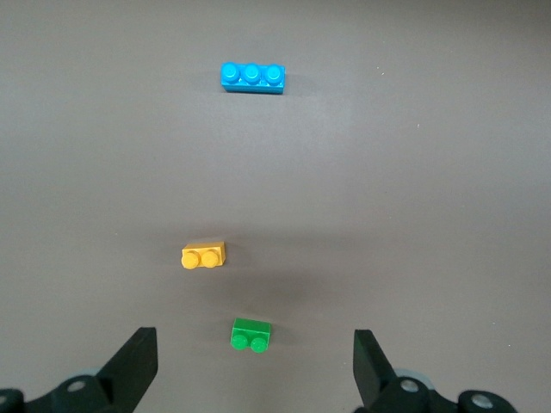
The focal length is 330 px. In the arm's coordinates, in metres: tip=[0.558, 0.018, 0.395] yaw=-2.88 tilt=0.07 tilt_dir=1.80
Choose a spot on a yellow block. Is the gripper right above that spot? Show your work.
Yellow block: pixel (209, 254)
Spot straight below the gripper: (272, 208)
Error right in the image ≈ -0.100 m
Error up in the image ≈ -0.062 m
Image right, in the arm's axes = (cos(yaw), sin(yaw)) = (cos(-2.88), sin(-2.88)) = (-0.966, -0.259)
Image up, in the arm's axes = (-sin(yaw), cos(yaw)) = (0.259, -0.966)
Move = error right × image right + error up × image up = -0.100 × (-0.966, -0.259) + (-0.062) × (0.259, -0.966) = (0.081, 0.086) m
New position = tip + move = (0.558, 0.018) + (0.081, 0.086) = (0.639, 0.104) m
Distance to move = √(0.081² + 0.086²) = 0.118 m
Lined up (within 0.02 m)? 0.118 ≥ 0.02, so no
